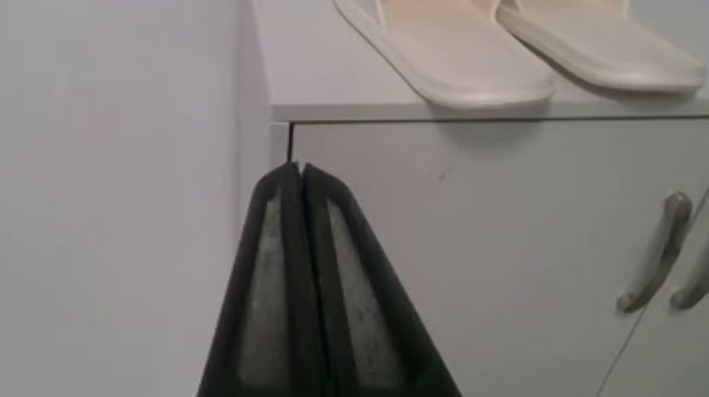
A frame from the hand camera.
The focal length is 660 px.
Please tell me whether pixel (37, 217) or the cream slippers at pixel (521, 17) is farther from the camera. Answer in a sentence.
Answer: In this photo, of pixel (37, 217) and the cream slippers at pixel (521, 17), the more distant one is pixel (37, 217).
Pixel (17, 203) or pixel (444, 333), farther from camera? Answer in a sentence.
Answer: Checking pixel (17, 203) against pixel (444, 333), the farther from the camera turns out to be pixel (17, 203).
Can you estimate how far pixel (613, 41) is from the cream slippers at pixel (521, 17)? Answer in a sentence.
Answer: The cream slippers at pixel (521, 17) and pixel (613, 41) sit about 5.0 cm from each other.
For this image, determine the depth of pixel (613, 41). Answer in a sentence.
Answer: The depth at pixel (613, 41) is 36.1 cm.
